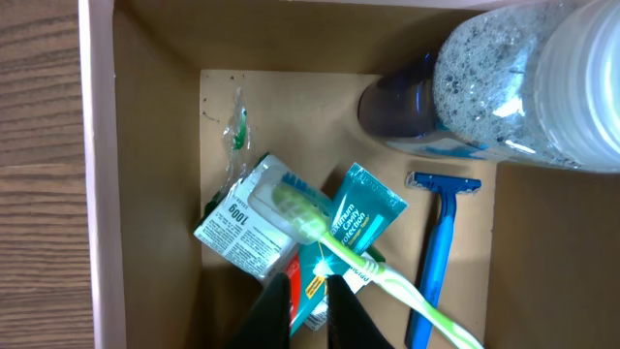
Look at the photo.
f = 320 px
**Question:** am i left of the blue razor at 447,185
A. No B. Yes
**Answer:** B

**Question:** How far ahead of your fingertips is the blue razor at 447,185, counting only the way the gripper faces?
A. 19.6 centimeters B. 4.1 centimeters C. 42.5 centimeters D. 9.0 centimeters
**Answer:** D

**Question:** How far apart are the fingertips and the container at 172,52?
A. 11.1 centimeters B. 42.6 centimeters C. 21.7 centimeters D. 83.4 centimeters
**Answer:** A

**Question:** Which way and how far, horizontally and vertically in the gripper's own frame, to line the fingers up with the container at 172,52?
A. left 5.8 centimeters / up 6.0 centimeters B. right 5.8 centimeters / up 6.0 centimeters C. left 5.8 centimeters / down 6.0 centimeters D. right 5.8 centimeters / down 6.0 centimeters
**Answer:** A

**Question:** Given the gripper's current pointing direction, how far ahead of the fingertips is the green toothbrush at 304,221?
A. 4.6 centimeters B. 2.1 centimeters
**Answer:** A

